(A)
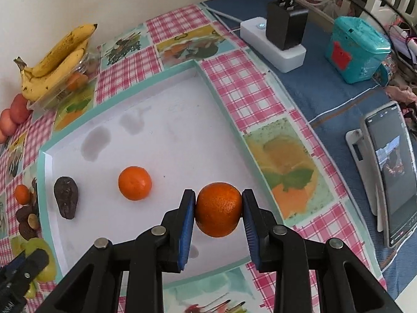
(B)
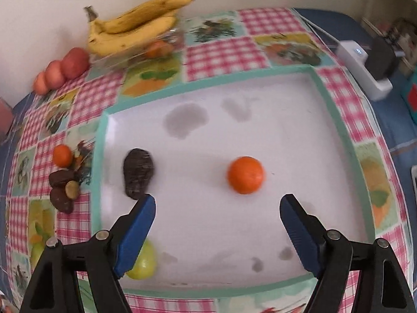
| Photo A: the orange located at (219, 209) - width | 2.6 centimetres |
